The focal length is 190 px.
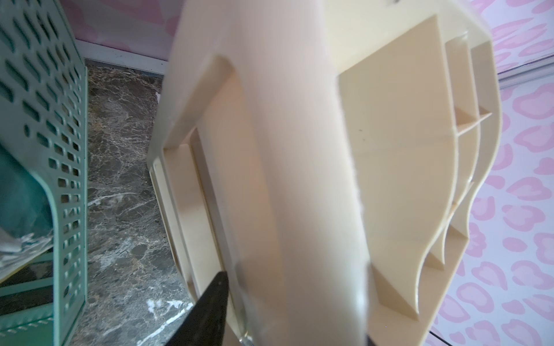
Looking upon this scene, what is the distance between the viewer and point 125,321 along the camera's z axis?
0.232 metres

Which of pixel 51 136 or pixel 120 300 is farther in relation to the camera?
pixel 120 300

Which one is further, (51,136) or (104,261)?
(104,261)

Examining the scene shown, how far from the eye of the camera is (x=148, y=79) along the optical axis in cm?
26.7

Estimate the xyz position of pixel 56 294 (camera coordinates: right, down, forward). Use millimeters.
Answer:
(-159, 85, 143)

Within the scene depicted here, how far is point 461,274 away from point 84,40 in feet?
3.155

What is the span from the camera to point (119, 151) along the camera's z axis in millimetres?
243

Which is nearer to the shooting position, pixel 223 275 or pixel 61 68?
pixel 223 275

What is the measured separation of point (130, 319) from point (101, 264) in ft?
0.242

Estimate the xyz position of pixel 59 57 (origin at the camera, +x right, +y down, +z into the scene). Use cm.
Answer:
(-17.3, -8.9, 15.9)

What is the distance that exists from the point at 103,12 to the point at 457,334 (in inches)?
40.93

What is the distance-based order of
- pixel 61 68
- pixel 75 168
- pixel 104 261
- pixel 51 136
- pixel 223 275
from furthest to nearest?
pixel 104 261
pixel 75 168
pixel 61 68
pixel 51 136
pixel 223 275

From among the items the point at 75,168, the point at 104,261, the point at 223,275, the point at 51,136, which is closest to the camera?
the point at 223,275

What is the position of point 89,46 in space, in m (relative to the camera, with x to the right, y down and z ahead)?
(-0.221, -0.144, 0.236)

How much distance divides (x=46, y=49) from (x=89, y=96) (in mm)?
113

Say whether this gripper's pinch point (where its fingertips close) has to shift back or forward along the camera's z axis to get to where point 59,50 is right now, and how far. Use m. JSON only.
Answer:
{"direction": "forward", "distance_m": 0.059}

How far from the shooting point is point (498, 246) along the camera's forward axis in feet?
1.662

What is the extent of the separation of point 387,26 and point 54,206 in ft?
0.741

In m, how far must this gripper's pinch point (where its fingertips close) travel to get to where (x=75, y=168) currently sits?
0.225

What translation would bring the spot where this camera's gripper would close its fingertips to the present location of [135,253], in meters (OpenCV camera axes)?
(-0.170, 0.044, 0.148)

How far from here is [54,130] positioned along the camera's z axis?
0.485ft

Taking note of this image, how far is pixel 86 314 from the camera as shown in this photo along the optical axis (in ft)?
0.703

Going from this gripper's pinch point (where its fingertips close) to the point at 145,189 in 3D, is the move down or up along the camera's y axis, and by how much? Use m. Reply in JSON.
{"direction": "up", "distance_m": 0.030}

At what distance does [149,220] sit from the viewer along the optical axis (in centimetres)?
25.5

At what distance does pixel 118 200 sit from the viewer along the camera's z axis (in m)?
0.238

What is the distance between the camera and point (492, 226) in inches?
20.22

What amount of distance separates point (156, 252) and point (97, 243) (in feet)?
0.208
